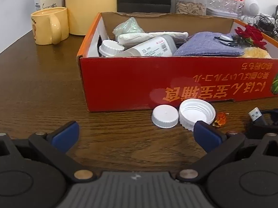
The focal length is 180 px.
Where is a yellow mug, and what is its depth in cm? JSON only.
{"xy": [49, 25], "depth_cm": 36.6}
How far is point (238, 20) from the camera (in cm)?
37.2
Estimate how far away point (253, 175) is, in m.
0.05
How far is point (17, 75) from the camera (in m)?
0.27
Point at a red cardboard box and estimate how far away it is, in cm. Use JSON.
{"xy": [186, 83], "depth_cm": 19.2}
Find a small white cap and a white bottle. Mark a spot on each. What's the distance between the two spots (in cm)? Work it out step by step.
Small white cap: at (165, 116), depth ≈ 18.9 cm
White bottle: at (149, 48), depth ≈ 22.3 cm
Offset in the image plane ≈ 8.0 cm
Depth offset = 22.3 − 18.9 = 3.4 cm
Total distance = √(offset in the image plane² + depth offset²) = √(8.0² + 3.4²) = 8.7 cm
